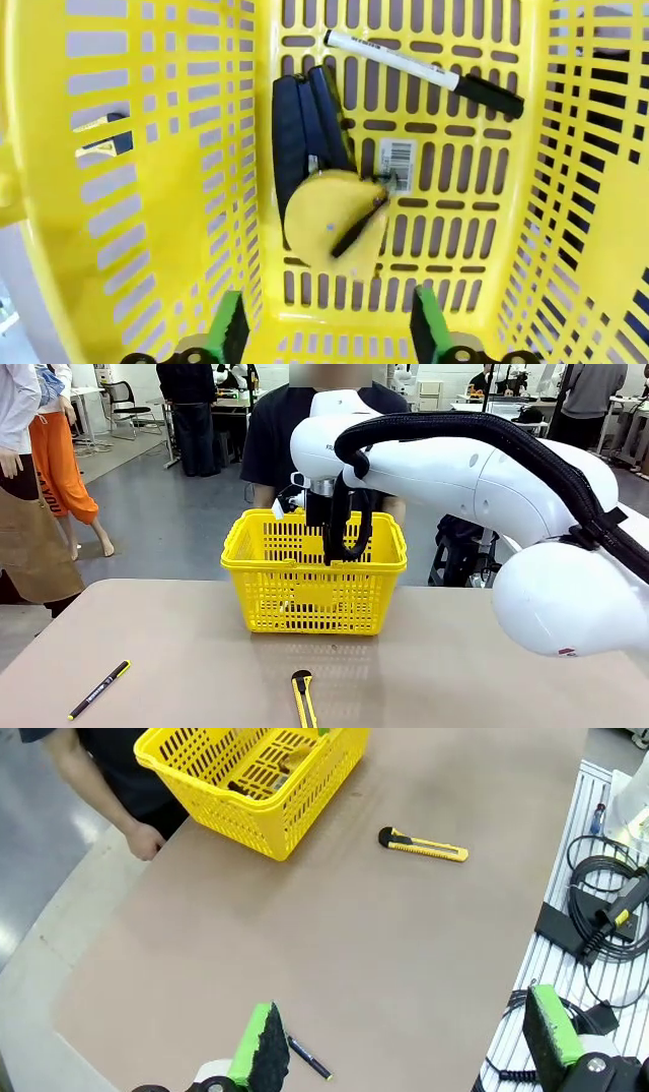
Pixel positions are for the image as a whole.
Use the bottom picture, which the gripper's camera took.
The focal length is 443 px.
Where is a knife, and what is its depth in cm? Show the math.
Pixel: (423, 846)
Edge pixels: (378, 835), (466, 857)
Apparent size = sqrt((466 - 378)^2 + (857 - 835)^2) = 91 px
Actual size: about 14.5 cm
Depth = focal length * actual size / apparent size = 443 * 14.5 / 91 = 70.6 cm
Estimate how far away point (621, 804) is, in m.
0.910
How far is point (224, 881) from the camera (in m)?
0.663
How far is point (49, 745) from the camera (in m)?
0.636
